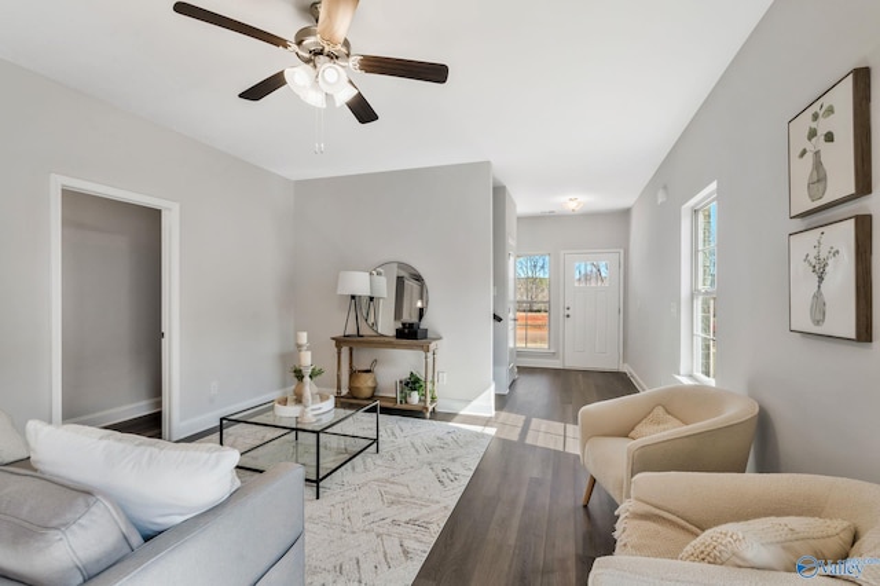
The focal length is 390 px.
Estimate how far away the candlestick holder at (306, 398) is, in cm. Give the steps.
Opposite edges: (306, 365), (306, 423)
Real size ≈ 38.5 cm
Size in the image = 423 − 365 = 58 px
Depth = focal length × real size / size in the image = 390 × 38.5 / 58 = 258.9 cm
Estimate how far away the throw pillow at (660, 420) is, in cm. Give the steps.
Opposite edges: (628, 436), (681, 421)
Real size ≈ 30.1 cm
Size in the image = √((681 − 628)² + (436 − 421)²) = 55 px
Depth = focal length × real size / size in the image = 390 × 30.1 / 55 = 213.4 cm
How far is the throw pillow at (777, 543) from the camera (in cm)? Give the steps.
Opposite edges: (688, 543), (853, 543)
Real size ≈ 37.5 cm
Size in the image = 853 − 688 = 165 px
Depth = focal length × real size / size in the image = 390 × 37.5 / 165 = 88.6 cm
